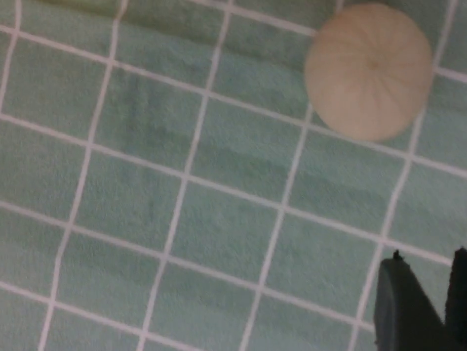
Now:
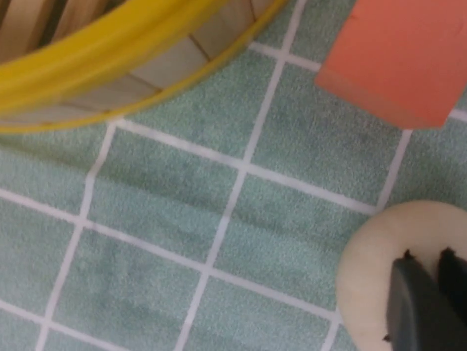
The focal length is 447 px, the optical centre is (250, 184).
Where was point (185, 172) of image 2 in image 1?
[185, 16]
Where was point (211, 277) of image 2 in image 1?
[210, 99]
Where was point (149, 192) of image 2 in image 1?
[159, 35]
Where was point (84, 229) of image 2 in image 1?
[113, 67]
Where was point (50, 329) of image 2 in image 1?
[92, 149]
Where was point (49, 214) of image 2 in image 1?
[86, 58]
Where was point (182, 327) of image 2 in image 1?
[192, 142]
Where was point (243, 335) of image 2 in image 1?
[237, 144]
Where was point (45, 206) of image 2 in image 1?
[83, 51]
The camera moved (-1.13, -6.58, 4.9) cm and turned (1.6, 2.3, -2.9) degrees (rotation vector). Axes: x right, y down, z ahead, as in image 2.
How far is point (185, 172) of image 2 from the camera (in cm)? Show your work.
In image 1: (185, 16)
Lens distortion: small
With the camera's turn undone = (185, 16) rotated by (-1.6, -2.3, 2.9) degrees = (176, 26)
Parallax in y = 26 - 172 = -146 px
Pixels from centre = 26 - 184 = -158 px
Depth = (focal length * move down - pixels from centre * move ahead) / parallax = (447 * (-6.58) - (-158) * 4.9) / (-146) = (-2941.26 - (-774.2)) / (-146) = -2167.06 / (-146) = 14.8 cm
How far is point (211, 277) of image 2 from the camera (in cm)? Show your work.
In image 1: (210, 99)
Lens distortion: small
With the camera's turn undone = (210, 99) rotated by (-1.6, -2.3, 2.9) degrees = (196, 109)
Parallax in y = 109 - 277 = -168 px
Pixels from centre = 109 - 184 = -75 px
Depth = (focal length * move down - pixels from centre * move ahead) / parallax = (447 * (-6.58) - (-75) * 4.9) / (-168) = (-2941.26 - (-367.5)) / (-168) = -2573.76 / (-168) = 15.3 cm
